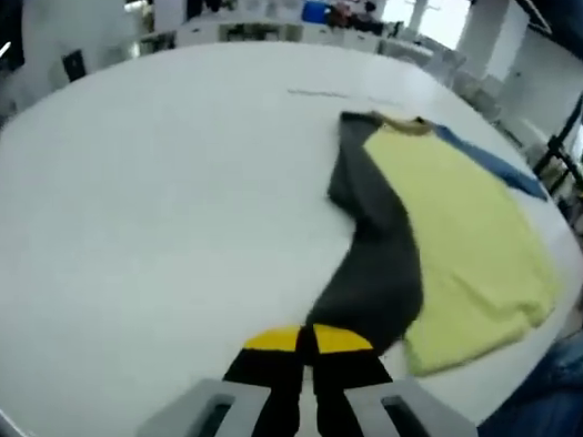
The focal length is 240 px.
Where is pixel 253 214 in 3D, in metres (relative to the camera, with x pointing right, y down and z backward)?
(-0.036, -0.004, -0.224)

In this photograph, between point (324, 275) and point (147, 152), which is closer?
point (324, 275)

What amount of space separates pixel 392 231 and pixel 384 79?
601mm

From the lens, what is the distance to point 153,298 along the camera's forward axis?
16.2 centimetres

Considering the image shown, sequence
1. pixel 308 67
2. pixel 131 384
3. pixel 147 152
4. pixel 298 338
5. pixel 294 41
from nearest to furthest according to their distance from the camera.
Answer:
pixel 298 338 → pixel 131 384 → pixel 147 152 → pixel 308 67 → pixel 294 41

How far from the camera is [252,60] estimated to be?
0.552 meters

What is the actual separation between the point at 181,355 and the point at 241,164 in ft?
0.686

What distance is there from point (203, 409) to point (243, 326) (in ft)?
0.386

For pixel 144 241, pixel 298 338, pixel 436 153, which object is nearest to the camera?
pixel 298 338

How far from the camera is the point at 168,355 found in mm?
137

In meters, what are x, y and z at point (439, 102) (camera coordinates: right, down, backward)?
(0.448, -0.364, -0.556)

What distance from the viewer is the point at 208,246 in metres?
0.198

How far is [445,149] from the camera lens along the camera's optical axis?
13.91 inches

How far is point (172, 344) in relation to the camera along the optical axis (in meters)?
0.143

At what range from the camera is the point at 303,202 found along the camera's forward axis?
240 millimetres

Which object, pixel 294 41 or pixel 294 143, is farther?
pixel 294 41

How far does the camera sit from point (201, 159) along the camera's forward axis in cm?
26.8

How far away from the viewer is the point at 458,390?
0.125 m

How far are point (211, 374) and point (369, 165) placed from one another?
0.888 ft

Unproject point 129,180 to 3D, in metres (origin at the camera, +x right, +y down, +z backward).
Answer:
(-0.201, -0.048, -0.238)

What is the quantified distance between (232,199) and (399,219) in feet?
0.561

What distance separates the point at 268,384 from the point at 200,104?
16.57 inches

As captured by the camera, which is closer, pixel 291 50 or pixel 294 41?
pixel 291 50
